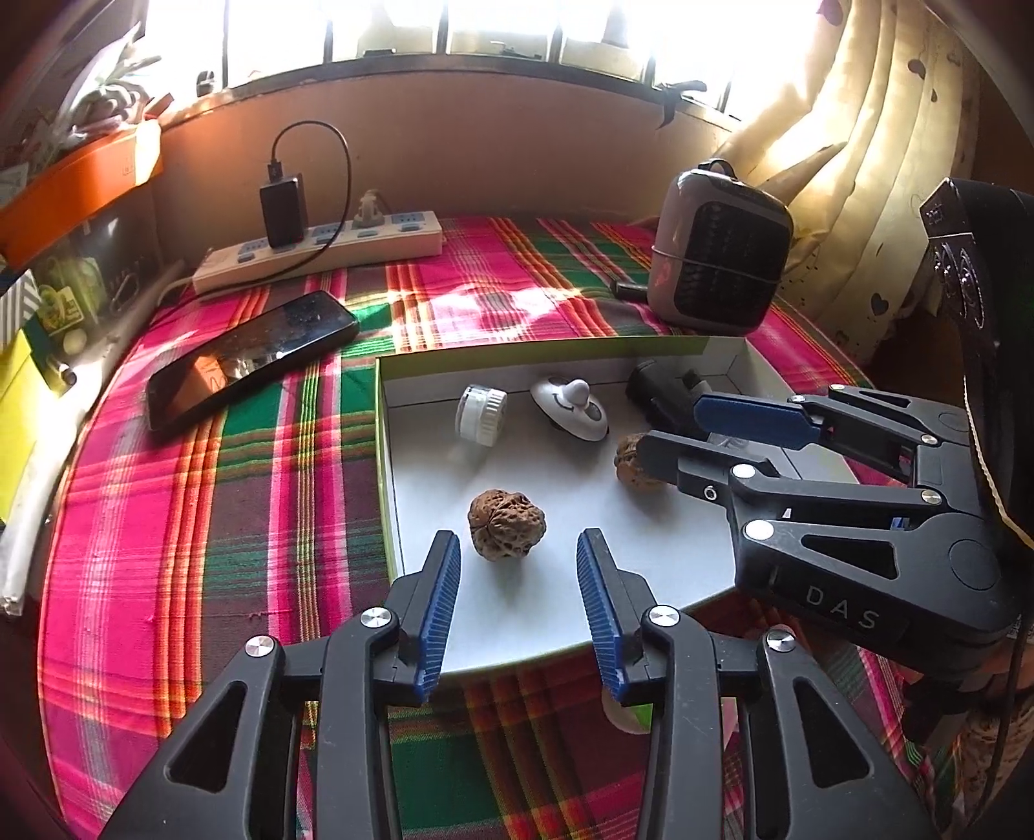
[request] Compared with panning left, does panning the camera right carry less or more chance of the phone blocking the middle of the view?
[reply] less
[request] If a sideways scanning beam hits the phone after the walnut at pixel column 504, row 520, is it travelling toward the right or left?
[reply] left
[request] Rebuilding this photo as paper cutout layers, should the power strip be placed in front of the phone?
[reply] no
